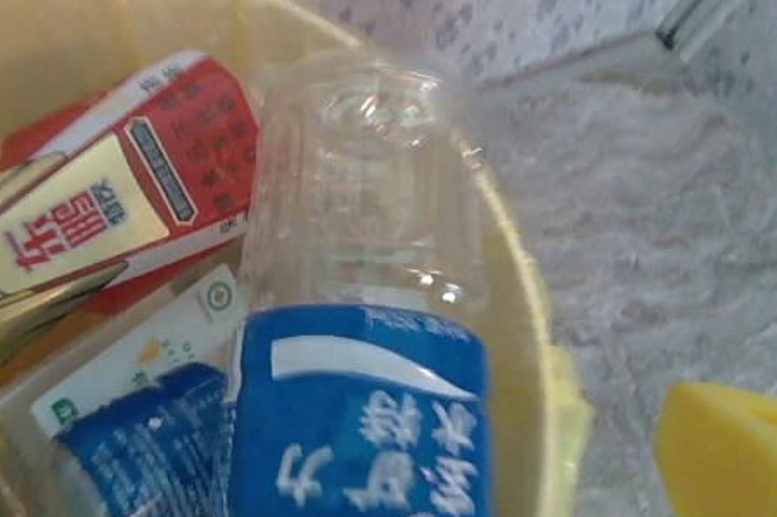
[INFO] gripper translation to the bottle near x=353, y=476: right 0.6 centimetres; down 3.8 centimetres; forward 2.3 centimetres
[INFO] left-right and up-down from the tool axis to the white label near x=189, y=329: left 4.8 centimetres; down 8.7 centimetres
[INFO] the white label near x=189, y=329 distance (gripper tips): 16.1 centimetres
